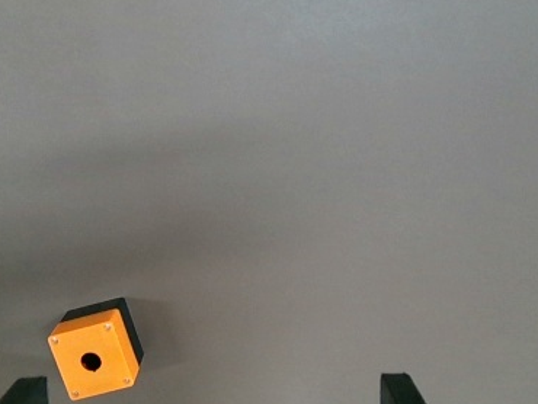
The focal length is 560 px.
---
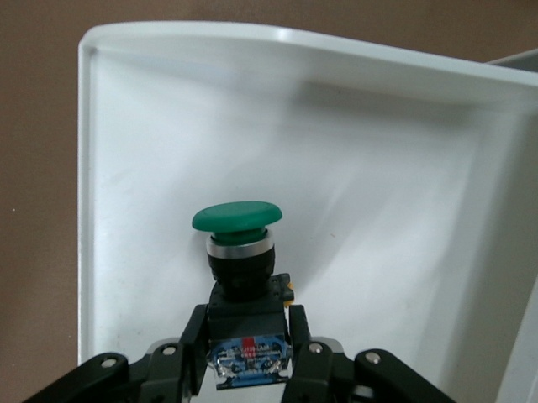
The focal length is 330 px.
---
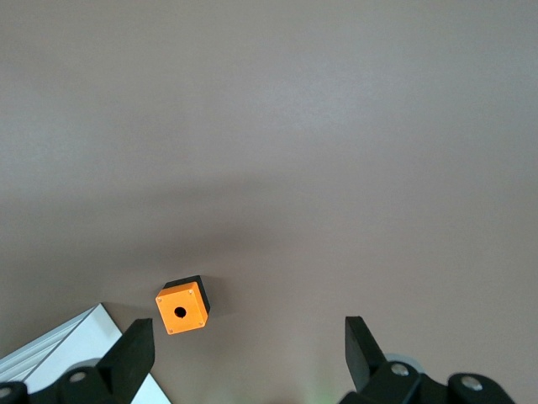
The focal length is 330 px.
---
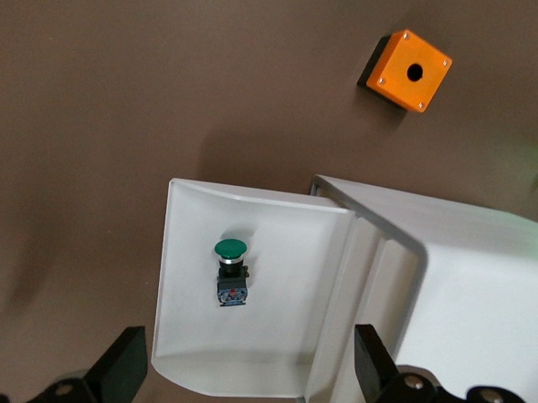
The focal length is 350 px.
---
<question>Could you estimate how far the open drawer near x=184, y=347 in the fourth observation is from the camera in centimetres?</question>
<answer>47</answer>
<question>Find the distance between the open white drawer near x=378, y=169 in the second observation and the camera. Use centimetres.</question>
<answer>19</answer>
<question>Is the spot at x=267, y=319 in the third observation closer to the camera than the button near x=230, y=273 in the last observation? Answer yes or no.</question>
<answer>No</answer>
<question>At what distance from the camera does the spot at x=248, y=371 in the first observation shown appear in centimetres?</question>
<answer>67</answer>
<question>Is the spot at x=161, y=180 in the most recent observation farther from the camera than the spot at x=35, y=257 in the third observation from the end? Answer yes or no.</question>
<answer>Yes</answer>
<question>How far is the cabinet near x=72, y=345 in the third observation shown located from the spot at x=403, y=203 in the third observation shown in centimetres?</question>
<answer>63</answer>
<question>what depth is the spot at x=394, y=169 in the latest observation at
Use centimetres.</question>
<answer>54</answer>
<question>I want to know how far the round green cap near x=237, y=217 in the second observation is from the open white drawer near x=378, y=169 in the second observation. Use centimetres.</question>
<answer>9</answer>
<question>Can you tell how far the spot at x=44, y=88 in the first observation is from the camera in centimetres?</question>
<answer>58</answer>
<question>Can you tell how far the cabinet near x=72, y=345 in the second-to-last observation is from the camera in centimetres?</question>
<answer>53</answer>
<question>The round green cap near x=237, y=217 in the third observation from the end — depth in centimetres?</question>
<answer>14</answer>
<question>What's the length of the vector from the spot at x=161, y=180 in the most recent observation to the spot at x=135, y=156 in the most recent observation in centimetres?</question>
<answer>5</answer>
